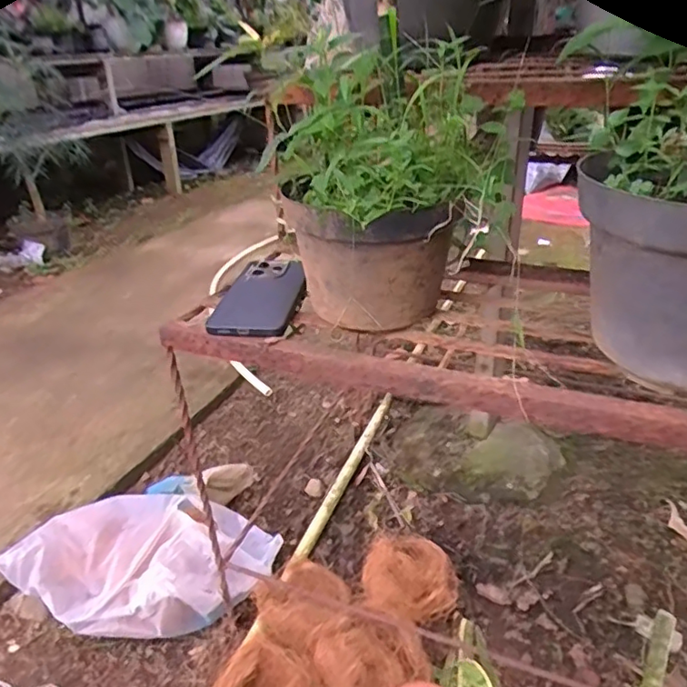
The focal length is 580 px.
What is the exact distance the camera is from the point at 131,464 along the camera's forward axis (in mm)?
1104

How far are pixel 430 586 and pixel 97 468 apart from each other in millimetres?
647

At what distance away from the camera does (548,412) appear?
45.4 cm

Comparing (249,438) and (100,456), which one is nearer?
(100,456)

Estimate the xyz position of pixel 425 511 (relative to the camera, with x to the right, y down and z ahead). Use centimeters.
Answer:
(14.3, 29.2, 101.3)

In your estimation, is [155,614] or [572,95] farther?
[155,614]

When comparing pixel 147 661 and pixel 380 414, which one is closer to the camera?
pixel 147 661

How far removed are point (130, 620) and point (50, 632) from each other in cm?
13.5

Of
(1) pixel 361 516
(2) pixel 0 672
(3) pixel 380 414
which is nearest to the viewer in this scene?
(2) pixel 0 672

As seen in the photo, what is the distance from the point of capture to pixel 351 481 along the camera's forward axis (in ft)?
3.497

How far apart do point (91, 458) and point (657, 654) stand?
96.6 centimetres

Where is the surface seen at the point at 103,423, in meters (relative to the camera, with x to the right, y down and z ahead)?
(-0.506, 0.169, 1.226)

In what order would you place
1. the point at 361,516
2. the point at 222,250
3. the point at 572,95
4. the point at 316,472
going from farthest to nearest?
the point at 222,250 → the point at 316,472 → the point at 361,516 → the point at 572,95

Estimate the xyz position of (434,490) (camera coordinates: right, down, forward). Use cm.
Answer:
(16.4, 26.4, 104.6)

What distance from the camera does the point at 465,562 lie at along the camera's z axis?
36.08 inches

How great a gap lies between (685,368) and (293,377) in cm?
106.5

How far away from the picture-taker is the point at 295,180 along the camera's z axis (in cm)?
58.0

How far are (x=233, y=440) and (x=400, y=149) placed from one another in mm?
885

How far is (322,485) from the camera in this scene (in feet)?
3.492

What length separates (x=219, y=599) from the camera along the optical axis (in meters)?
0.764

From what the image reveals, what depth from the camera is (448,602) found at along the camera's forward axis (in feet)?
2.608

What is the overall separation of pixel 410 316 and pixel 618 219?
0.667 ft

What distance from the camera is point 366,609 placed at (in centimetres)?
76.9
